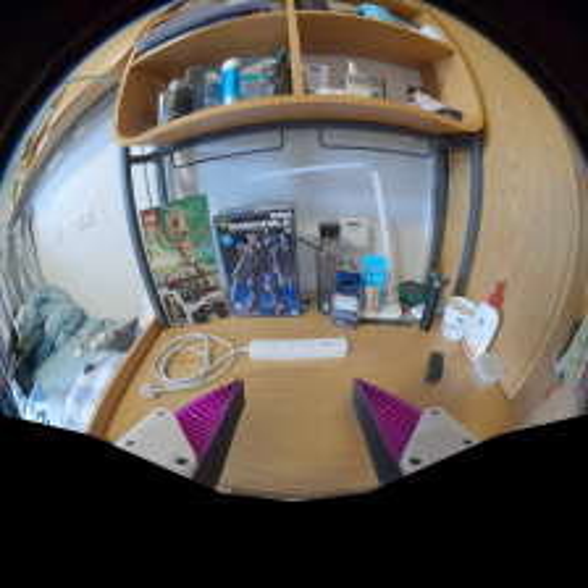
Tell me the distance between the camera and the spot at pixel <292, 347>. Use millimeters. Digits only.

511

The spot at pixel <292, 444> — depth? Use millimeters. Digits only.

331

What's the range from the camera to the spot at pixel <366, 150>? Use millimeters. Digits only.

563

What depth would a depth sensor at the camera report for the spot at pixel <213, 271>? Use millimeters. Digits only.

600

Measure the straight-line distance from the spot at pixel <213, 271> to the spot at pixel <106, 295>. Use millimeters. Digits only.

764

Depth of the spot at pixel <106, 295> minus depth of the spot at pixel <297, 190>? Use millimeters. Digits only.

212

